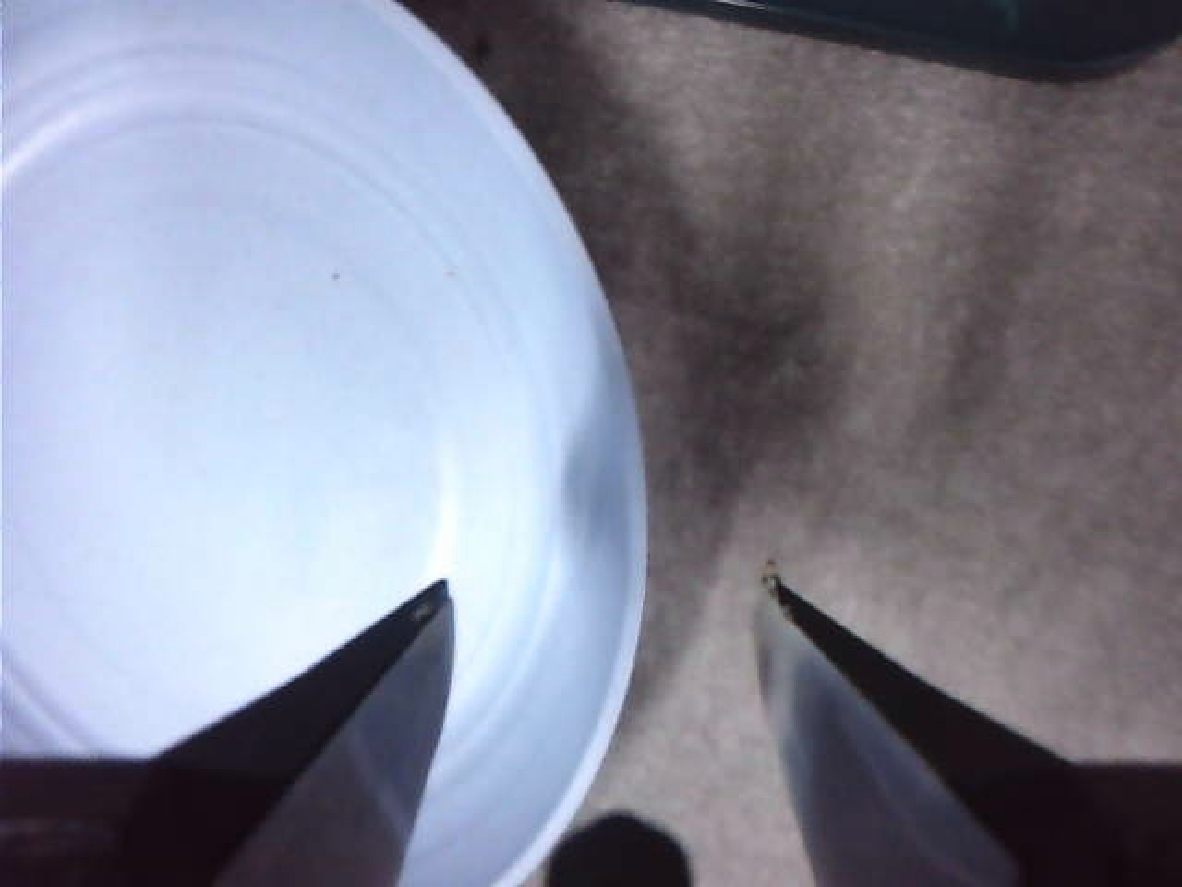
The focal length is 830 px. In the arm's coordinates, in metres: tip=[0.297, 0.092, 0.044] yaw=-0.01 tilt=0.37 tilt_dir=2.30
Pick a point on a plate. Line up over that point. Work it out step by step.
Plate: pixel (318, 374)
Going straight down, the gripper lands at: (629, 617)
Error right in the image: about -0.068 m
Error up in the image: about 0.038 m
Image right, in the arm's axes = (cos(yaw), sin(yaw)) = (cos(-0.01), sin(-0.01)) = (1.000, -0.010)
Image up, in the arm's axes = (-sin(yaw), cos(yaw)) = (0.010, 1.000)
Move = error right * image right + error up * image up = -0.068 * (1.000, -0.010) + 0.038 * (0.010, 1.000) = (-0.068, 0.039) m
New position = tip + move = (0.297, 0.092) + (-0.068, 0.039) = (0.229, 0.131) m
Length of the move = sqrt((-0.068)^2 + 0.039^2) = 0.078 m
Lined up before the move (within 0.02 m)? 0.078 >= 0.02, so no
